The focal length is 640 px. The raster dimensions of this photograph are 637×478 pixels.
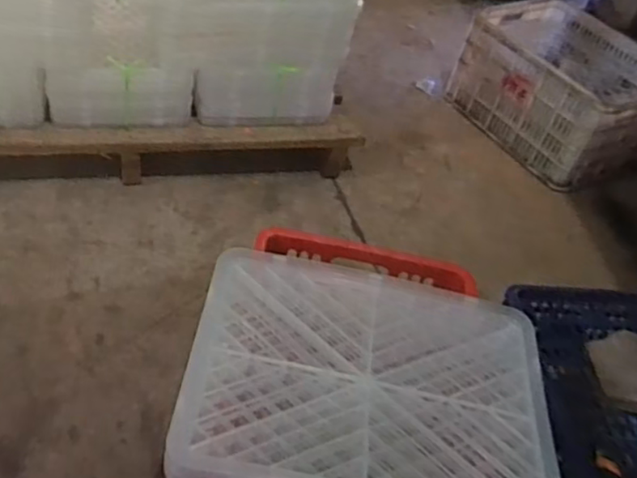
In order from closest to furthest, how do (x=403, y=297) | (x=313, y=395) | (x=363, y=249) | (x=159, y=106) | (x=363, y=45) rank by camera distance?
1. (x=313, y=395)
2. (x=403, y=297)
3. (x=363, y=249)
4. (x=159, y=106)
5. (x=363, y=45)

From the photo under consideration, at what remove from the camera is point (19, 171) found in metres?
1.338

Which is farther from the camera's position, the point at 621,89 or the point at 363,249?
the point at 621,89

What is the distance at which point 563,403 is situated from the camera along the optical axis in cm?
101.6

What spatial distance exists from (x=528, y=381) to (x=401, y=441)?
0.197m

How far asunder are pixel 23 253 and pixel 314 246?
1.998ft

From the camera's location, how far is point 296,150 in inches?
58.36

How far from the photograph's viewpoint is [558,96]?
1593 mm

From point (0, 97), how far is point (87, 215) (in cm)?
29.8

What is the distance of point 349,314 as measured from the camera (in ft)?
2.761

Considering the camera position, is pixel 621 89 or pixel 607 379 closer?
pixel 607 379

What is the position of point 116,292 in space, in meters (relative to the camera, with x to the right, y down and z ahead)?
(-0.397, 0.105, 1.203)

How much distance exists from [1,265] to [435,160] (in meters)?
1.081

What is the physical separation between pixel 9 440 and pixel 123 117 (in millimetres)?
696

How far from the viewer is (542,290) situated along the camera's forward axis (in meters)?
1.173

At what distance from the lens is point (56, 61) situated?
1212 millimetres

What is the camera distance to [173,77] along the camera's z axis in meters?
1.310

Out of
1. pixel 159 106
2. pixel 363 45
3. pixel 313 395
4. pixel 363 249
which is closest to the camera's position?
pixel 313 395

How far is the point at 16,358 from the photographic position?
1040mm

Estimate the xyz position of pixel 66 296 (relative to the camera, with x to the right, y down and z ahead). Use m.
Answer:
(-0.483, 0.111, 1.166)

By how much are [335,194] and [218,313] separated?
76.5cm

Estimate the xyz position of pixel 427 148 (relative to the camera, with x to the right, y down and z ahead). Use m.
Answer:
(0.274, -0.238, 1.733)
